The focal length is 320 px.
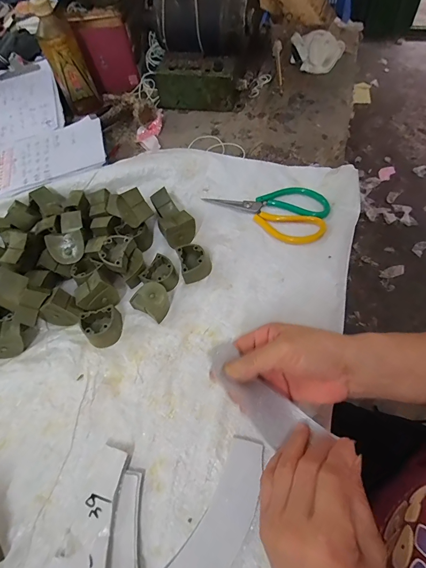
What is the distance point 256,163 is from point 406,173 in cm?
120.4

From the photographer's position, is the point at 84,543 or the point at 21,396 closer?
the point at 84,543

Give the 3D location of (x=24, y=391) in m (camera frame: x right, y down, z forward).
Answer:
(-0.233, 0.133, 0.403)

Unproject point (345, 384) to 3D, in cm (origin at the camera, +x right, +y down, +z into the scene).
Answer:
(11.6, 8.7, 28.2)

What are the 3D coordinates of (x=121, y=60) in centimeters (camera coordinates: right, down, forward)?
(-18.4, -45.1, 65.3)

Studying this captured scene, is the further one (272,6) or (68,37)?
(272,6)

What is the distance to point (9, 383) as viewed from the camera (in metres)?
0.41

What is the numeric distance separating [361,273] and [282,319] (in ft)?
2.92

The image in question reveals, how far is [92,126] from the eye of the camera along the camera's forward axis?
0.60 metres

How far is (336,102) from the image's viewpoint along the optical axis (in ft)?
2.00

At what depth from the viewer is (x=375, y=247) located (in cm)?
123.8

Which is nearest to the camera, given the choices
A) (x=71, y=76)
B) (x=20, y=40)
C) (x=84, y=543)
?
(x=84, y=543)

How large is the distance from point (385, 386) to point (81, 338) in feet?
1.17

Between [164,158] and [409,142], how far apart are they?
1.50m

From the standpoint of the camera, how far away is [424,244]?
1.23 metres

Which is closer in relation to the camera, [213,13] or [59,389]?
[59,389]

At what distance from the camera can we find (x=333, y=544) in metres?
0.19

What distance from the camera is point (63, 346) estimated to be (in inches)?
16.72

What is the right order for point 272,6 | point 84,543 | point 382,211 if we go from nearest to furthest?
1. point 84,543
2. point 382,211
3. point 272,6

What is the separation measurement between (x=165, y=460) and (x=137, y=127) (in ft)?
1.92

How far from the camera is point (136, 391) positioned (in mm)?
393

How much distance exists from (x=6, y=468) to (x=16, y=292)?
0.20 metres

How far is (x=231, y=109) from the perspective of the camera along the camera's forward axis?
62.9 cm
